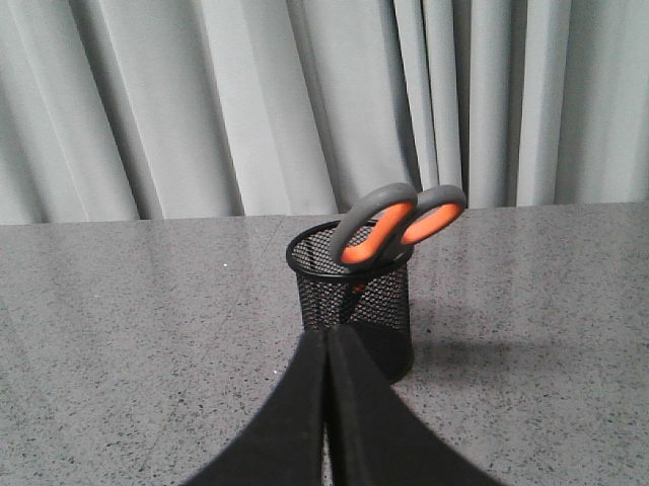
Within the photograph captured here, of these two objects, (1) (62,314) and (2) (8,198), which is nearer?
(1) (62,314)

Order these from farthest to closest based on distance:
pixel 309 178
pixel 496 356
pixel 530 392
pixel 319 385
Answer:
pixel 309 178 → pixel 496 356 → pixel 530 392 → pixel 319 385

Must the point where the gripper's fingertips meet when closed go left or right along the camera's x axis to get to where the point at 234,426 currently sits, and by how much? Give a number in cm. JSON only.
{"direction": "left", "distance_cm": 6.3}

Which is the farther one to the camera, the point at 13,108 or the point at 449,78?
the point at 13,108

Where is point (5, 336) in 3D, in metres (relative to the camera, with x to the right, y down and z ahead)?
(-0.296, 0.096, 0.459)

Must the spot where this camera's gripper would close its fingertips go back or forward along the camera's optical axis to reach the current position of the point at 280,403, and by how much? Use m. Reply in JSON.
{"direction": "back", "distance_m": 0.036}

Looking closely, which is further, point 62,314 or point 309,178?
point 309,178

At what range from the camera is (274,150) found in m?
0.641

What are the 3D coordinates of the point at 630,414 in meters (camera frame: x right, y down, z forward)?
(0.184, 0.111, 0.305)

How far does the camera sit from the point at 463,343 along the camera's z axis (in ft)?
1.253

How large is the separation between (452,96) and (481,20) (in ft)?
0.271

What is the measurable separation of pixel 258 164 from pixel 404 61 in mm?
226

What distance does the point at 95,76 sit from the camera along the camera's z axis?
66.1 cm

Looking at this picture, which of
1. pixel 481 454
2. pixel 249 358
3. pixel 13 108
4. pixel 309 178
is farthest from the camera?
pixel 13 108

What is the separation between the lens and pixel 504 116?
58.6 centimetres

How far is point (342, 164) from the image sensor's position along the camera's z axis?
2.216ft

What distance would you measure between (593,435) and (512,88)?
41.1 centimetres

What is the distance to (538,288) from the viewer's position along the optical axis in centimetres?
44.0

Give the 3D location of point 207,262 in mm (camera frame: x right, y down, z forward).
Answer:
(-136, 34, 556)

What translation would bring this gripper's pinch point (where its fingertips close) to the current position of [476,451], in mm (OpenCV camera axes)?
(86, 96, 176)

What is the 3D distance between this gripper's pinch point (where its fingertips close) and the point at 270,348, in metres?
0.295

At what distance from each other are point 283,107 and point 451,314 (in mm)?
337

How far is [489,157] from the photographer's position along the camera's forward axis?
602 mm

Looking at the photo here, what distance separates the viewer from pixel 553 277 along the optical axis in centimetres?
45.3

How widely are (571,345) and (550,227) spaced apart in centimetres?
20.8

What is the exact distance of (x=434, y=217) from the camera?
0.296 metres

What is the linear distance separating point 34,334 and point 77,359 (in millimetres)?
73
